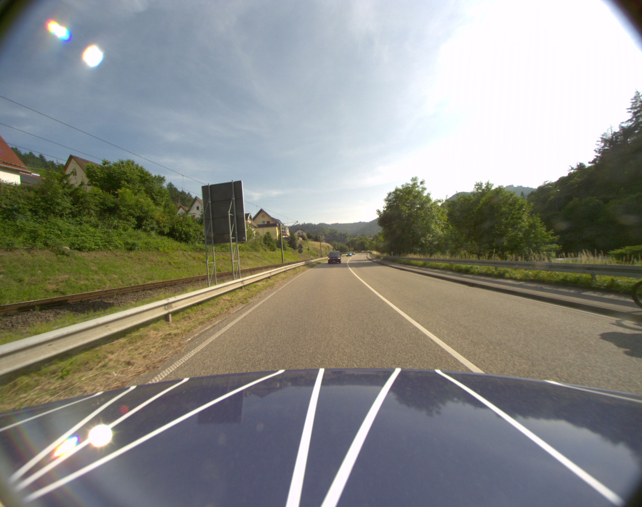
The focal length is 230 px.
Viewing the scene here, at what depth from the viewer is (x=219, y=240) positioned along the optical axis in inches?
398

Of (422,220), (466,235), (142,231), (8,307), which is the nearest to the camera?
(8,307)

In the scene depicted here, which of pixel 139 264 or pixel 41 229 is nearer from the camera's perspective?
pixel 41 229

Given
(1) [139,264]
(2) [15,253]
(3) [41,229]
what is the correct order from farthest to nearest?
(1) [139,264], (3) [41,229], (2) [15,253]

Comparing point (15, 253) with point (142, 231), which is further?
point (142, 231)

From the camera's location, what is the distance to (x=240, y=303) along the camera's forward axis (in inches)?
285

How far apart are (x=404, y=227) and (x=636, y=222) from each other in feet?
220

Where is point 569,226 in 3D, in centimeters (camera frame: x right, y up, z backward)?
(7175, 840, -6536)

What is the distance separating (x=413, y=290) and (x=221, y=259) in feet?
86.4

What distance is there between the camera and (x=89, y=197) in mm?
18546

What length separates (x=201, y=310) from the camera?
6055 mm

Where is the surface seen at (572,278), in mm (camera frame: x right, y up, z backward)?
(8675, -762, -7815)

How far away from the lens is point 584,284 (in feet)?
23.3

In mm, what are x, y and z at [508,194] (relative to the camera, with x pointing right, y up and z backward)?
(26806, 8863, -32525)

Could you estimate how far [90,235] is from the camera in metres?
17.7

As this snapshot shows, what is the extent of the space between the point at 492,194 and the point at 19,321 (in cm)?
4378

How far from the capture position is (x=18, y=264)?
12.6 metres

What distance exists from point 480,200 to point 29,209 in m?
51.7

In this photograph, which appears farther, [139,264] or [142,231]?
[142,231]

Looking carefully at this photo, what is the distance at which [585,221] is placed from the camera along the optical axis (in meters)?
63.4

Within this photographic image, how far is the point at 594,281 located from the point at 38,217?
29.7m

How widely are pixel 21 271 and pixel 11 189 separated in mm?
7083

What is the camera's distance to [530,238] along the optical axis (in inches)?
1073
